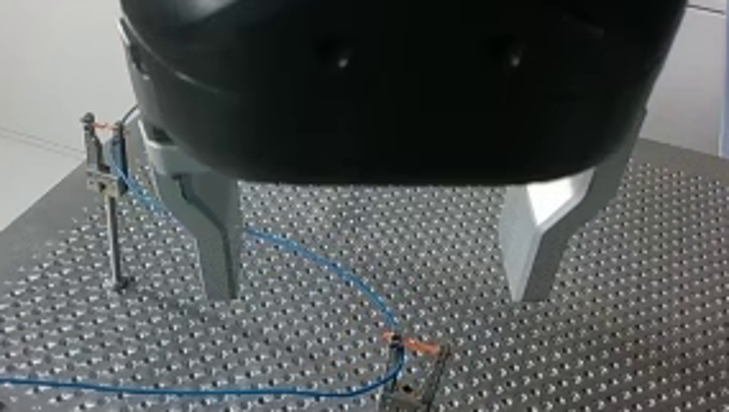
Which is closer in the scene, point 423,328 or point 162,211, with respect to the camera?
point 423,328

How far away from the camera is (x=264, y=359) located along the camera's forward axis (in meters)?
0.631

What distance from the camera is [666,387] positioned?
2.199ft

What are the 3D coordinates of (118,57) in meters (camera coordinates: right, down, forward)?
(-0.572, -0.346, 1.795)

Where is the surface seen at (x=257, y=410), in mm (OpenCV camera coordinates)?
(-82, 157, 588)

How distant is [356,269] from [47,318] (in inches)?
11.03

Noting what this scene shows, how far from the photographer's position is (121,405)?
0.574m

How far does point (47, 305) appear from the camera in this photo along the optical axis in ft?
2.116

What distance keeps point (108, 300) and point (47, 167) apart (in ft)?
4.758

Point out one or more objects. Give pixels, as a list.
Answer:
- cable (313, 254)

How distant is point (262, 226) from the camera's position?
771 millimetres

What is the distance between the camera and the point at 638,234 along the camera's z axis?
2.779 ft

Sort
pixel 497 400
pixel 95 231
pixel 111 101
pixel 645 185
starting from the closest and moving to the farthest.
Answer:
pixel 497 400, pixel 95 231, pixel 645 185, pixel 111 101

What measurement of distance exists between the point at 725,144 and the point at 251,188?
65.8cm

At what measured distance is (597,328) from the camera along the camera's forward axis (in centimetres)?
71.8

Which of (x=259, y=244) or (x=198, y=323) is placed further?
(x=259, y=244)

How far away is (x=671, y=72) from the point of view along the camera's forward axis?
1.422 metres

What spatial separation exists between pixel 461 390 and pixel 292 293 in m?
0.173
